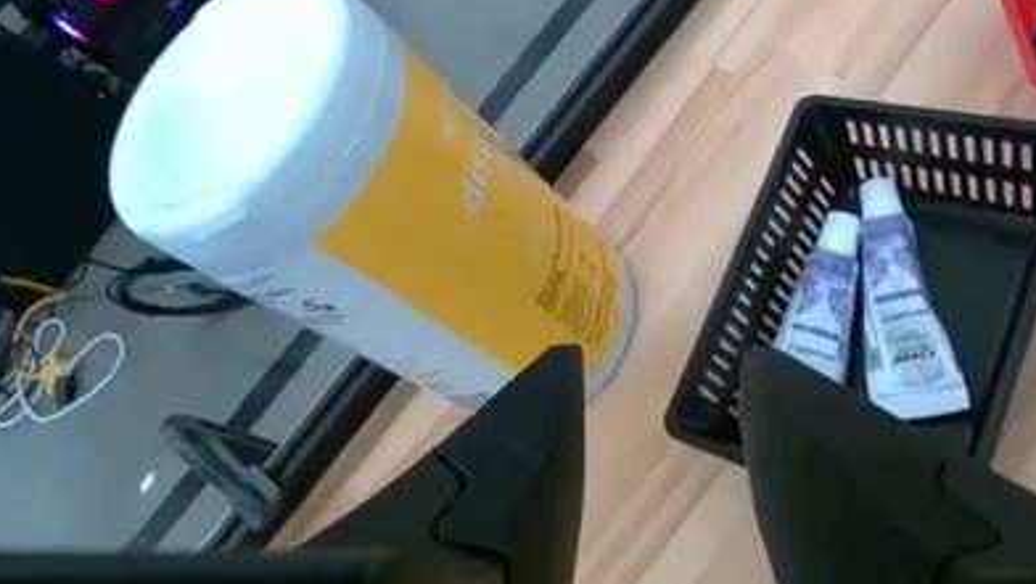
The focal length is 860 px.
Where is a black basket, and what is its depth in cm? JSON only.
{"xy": [984, 170], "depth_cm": 33.9}
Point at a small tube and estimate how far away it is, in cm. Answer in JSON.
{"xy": [820, 302], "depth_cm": 35.2}
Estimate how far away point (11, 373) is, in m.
2.213
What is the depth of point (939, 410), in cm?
32.8
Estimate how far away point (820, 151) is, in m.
0.372
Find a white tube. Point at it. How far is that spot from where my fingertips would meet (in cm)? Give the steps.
Where the fingertips would meet: pixel (668, 393), depth ≈ 11.0 cm
White tube: pixel (913, 376), depth ≈ 33.4 cm
Forward = object depth − fingertip depth = 33.4 − 11.0 = 22.4 cm
Right of the fingertips ≈ 11.7 cm
Down from the fingertips ≈ 3.3 cm
Total distance = √(forward² + right² + down²) = √(22.4² + 11.7² + 3.3²) = 25.5 cm
